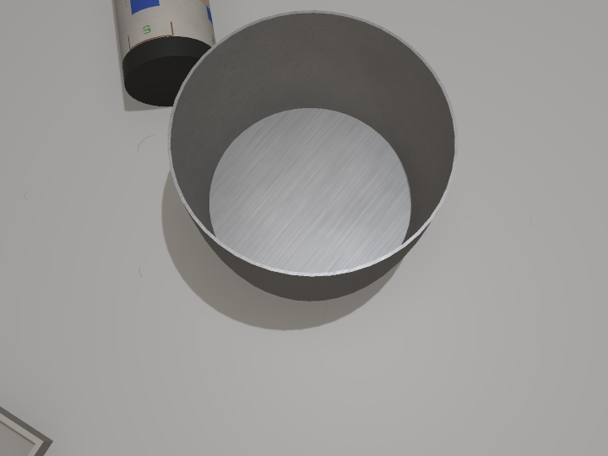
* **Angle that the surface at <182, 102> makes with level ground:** 89 deg
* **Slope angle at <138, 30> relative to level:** 26 deg
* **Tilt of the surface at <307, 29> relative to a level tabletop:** 90 deg
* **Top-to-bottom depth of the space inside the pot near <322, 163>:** 10.7 cm
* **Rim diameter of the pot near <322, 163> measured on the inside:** 16.0 cm
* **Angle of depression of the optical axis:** 73 deg
